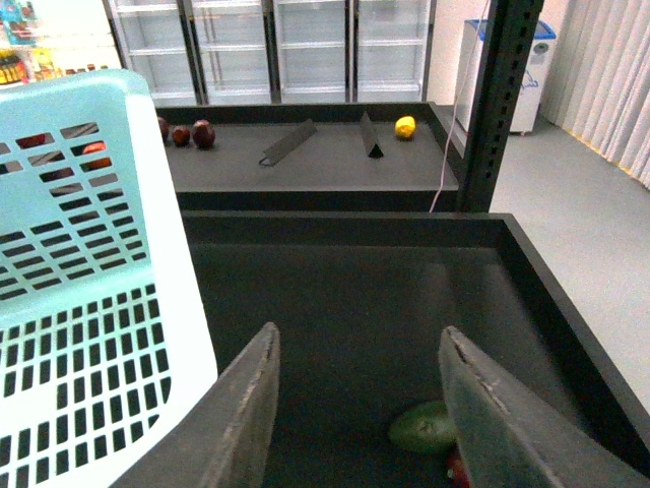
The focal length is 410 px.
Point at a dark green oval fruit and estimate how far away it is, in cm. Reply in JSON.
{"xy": [425, 431], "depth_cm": 46.7}
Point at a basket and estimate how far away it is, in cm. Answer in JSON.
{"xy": [107, 355], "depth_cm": 35.9}
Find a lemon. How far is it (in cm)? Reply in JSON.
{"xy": [404, 126], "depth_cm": 138.0}
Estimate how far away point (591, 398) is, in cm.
50.9
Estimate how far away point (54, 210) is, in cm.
33.8
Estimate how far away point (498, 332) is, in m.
0.65
